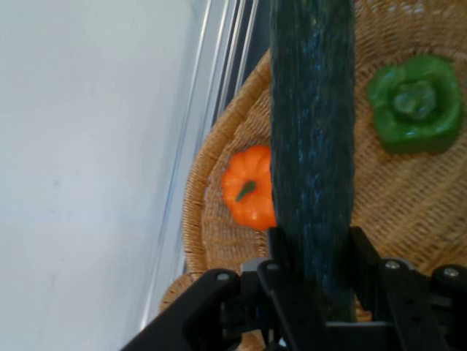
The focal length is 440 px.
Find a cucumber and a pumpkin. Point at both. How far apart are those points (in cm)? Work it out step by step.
Cucumber: at (311, 140), depth ~ 15.2 cm
Pumpkin: at (249, 197), depth ~ 42.6 cm
Gap in the image plane ~ 3.6 cm
Depth gap = 42.6 - 15.2 = 27.4 cm
Total distance = sqrt(gap in the image plane**2 + depth gap**2) = sqrt(3.6**2 + 27.4**2) = 27.6 cm
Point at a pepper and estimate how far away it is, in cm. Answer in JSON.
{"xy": [414, 104], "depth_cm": 33.4}
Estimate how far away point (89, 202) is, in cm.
53.0
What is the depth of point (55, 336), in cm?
51.3
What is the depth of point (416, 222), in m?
0.39
